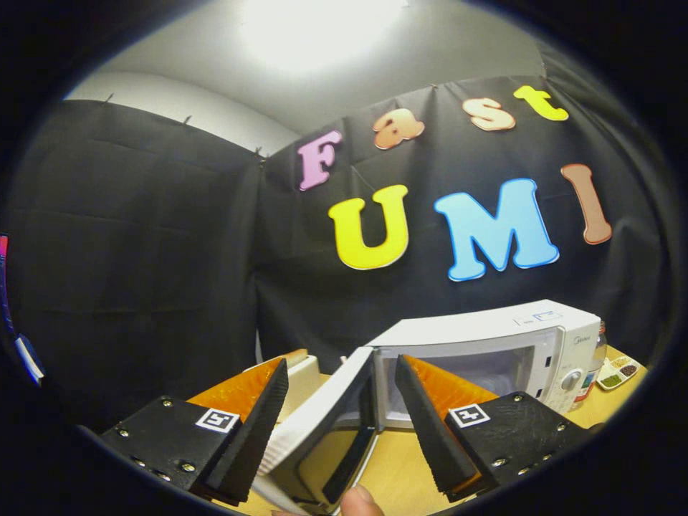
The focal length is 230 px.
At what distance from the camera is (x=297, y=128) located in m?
2.035

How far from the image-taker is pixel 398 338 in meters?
0.379

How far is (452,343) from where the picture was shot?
0.289m

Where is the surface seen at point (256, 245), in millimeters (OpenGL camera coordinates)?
(-415, 71, -1057)

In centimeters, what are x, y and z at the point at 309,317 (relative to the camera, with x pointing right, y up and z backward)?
(-12.9, -25.2, -84.2)

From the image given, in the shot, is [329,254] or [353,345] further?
[329,254]

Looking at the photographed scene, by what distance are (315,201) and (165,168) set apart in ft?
2.302

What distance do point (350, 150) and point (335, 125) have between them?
0.246 metres

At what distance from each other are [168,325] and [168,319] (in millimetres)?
28

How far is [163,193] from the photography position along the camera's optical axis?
0.710 m

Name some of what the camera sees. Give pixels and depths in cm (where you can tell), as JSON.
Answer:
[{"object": "desk", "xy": [399, 473]}, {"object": "microwave", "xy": [507, 344], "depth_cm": 24.6}]

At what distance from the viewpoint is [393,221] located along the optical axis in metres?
0.734

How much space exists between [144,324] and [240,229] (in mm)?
646

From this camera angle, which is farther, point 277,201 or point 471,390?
point 277,201

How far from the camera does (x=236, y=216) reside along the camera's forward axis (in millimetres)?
1012

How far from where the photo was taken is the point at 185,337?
2.252 ft

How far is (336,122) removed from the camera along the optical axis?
983mm

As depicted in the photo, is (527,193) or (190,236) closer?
(527,193)
